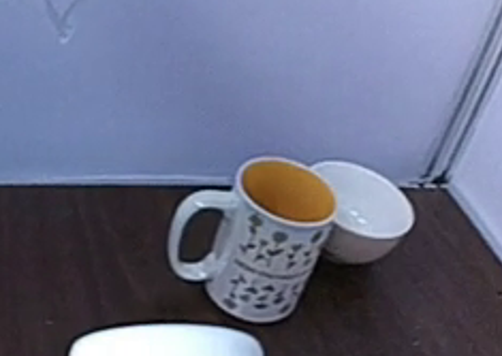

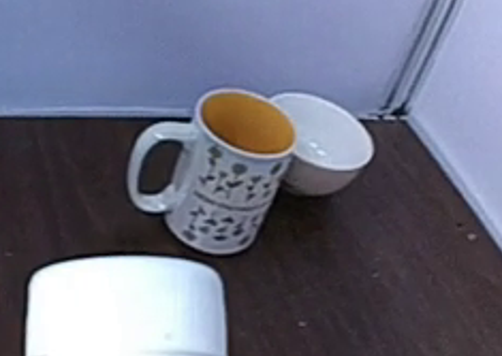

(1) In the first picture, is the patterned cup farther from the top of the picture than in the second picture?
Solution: Yes.
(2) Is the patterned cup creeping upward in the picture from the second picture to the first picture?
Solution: No.
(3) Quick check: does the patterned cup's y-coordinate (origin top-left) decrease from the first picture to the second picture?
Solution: Yes.
